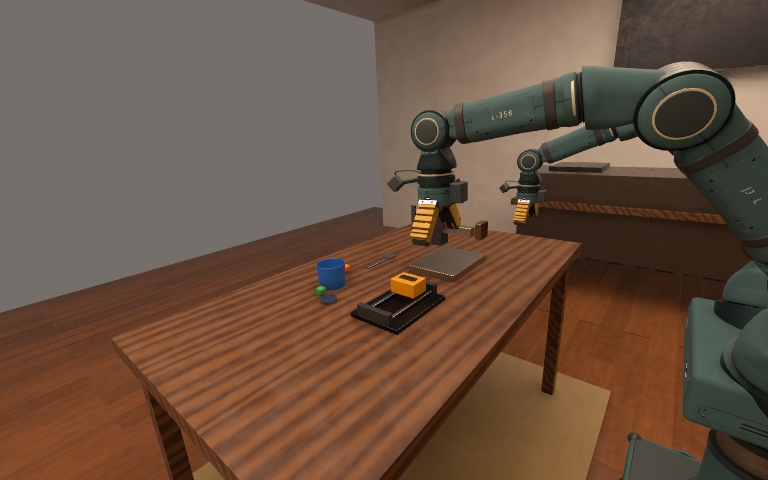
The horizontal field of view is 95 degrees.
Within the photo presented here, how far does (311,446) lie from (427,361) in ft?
1.081

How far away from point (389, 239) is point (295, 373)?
1.071 meters

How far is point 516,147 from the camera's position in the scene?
383.4 centimetres

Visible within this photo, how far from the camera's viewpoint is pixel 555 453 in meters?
1.507

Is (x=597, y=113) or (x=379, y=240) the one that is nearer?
(x=597, y=113)

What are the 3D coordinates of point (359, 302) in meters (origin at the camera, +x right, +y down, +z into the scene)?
(-0.081, 0.206, 1.161)

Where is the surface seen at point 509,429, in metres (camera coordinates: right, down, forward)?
(0.583, 0.881, 1.637)

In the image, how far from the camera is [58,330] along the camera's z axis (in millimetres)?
2739

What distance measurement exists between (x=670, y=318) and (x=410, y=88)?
11.799ft

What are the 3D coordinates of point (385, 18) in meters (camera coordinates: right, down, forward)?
(0.019, -2.796, 4.446)

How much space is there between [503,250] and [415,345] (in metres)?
0.841

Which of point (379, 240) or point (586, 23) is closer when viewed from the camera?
point (379, 240)

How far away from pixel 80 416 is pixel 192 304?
1.268 m

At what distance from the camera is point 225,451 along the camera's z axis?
630 millimetres

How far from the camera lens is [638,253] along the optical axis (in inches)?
100.57

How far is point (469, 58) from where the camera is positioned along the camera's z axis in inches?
153.98

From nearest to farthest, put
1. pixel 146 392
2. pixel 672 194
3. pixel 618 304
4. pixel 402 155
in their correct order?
pixel 146 392
pixel 672 194
pixel 618 304
pixel 402 155

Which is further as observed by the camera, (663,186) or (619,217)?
(619,217)

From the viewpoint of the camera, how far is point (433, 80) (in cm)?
424.8

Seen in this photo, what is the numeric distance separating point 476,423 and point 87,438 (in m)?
1.889

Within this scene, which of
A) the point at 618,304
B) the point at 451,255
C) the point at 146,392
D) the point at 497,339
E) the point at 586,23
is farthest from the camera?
the point at 586,23

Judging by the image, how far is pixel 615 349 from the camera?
7.224ft

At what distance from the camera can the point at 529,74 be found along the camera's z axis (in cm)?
357.2
